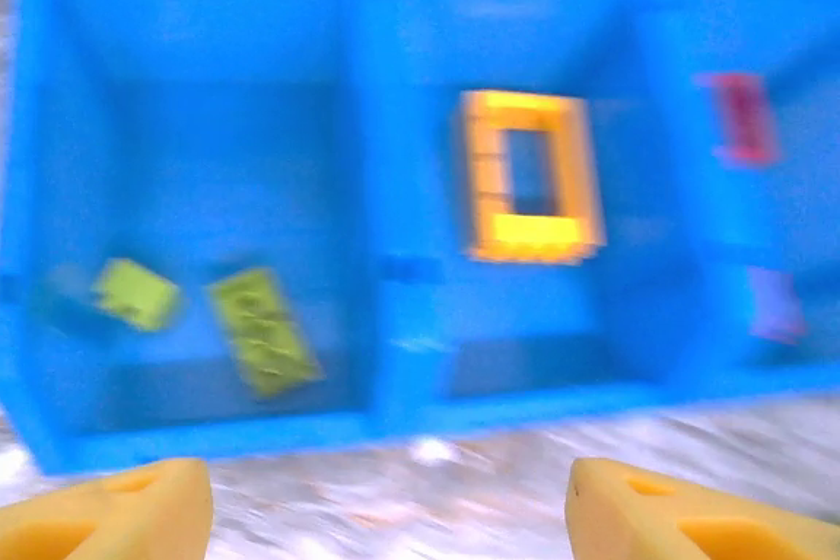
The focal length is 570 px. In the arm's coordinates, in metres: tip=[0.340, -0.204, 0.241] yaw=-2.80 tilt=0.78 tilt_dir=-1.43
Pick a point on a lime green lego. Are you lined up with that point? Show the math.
Lime green lego: at (134, 295)
Where the gripper would land, going straight down: (307, 468)
Offset right in the image: about -0.089 m
Offset up in the image: about 0.081 m
Image right, in the arm's axes = (cos(yaw), sin(yaw)) = (cos(-2.80), sin(-2.80)) = (-0.942, -0.335)
Image up, in the arm's axes = (-sin(yaw), cos(yaw)) = (0.335, -0.942)
Move = offset right * image right + offset up * image up = -0.089 * (-0.942, -0.335) + 0.081 * (0.335, -0.942) = (0.111, -0.046) m
New position = tip + move = (0.340, -0.204) + (0.111, -0.046) = (0.451, -0.250) m
Distance to move = sqrt(0.111^2 + (-0.046)^2) = 0.120 m
Lined up (within 0.02 m)? 0.120 >= 0.02, so no
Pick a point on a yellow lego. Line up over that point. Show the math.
Yellow lego: at (511, 236)
Where the gripper would land, going straight down: (307, 468)
Offset right in the image: about 0.107 m
Offset up in the image: about 0.124 m
Image right, in the arm's axes = (cos(yaw), sin(yaw)) = (cos(-2.80), sin(-2.80)) = (-0.942, -0.335)
Image up, in the arm's axes = (-sin(yaw), cos(yaw)) = (0.335, -0.942)
Move = offset right * image right + offset up * image up = 0.107 * (-0.942, -0.335) + 0.124 * (0.335, -0.942) = (-0.059, -0.153) m
New position = tip + move = (0.340, -0.204) + (-0.059, -0.153) = (0.281, -0.357) m
Distance to move = sqrt((-0.059)^2 + (-0.153)^2) = 0.164 m
Already lined up (within 0.02 m)? 0.164 >= 0.02, so no
